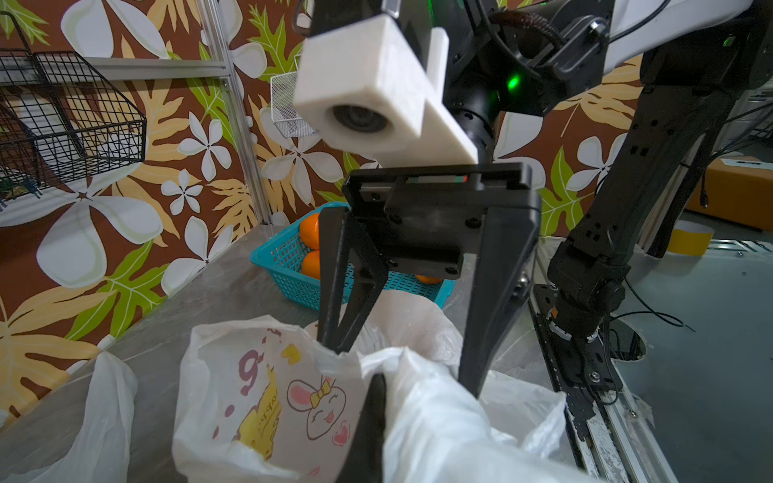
The three-part move needed to put the fingertips on the plastic bag at pixel column 95, row 461 is 33 centimeters to the left, 26 centimeters down and 10 centimeters forward.
